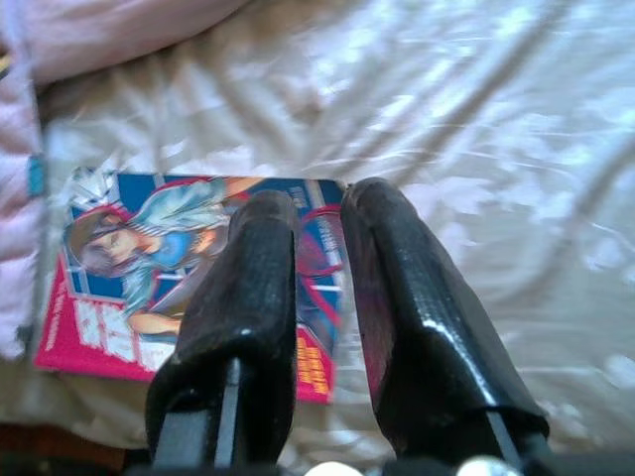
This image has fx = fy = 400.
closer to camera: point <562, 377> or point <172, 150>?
Looks like point <562, 377>.

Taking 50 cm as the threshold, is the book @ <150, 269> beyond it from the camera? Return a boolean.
false

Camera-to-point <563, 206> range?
Estimated at 27.7 cm.

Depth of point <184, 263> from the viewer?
28.2 cm, roughly.

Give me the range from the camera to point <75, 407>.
Roughly 29.5 cm from the viewpoint.

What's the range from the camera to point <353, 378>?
Roughly 26.6 cm.

